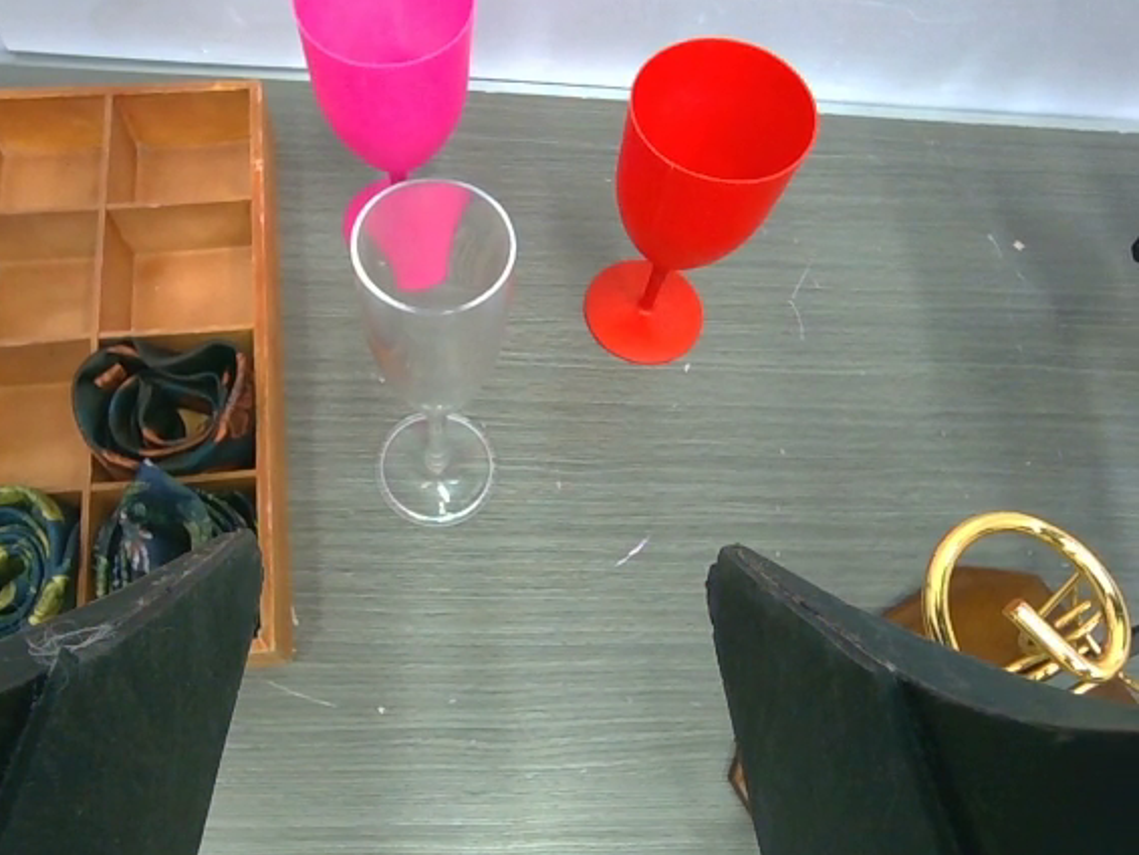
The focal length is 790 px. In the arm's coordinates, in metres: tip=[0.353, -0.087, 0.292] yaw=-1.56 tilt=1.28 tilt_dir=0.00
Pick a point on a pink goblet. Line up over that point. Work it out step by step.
Pink goblet: at (384, 39)
Going straight down, the gripper lands at: (451, 707)
Error right in the picture ≈ -0.049 m
Error up in the picture ≈ 0.324 m
Picture right, in the arm's axes = (cos(yaw), sin(yaw)) = (cos(-1.56), sin(-1.56)) = (0.011, -1.000)
Picture up, in the arm's axes = (-sin(yaw), cos(yaw)) = (1.000, 0.011)
Move = error right × picture right + error up × picture up = -0.049 × (0.011, -1.000) + 0.324 × (1.000, 0.011) = (0.323, 0.053) m
Target = tip + move = (0.353, -0.087) + (0.323, 0.053) = (0.676, -0.034) m
Length of the move = √(0.323² + 0.053²) = 0.327 m
Lined up before the move (within 0.02 m)? 0.327 ≥ 0.02, so no
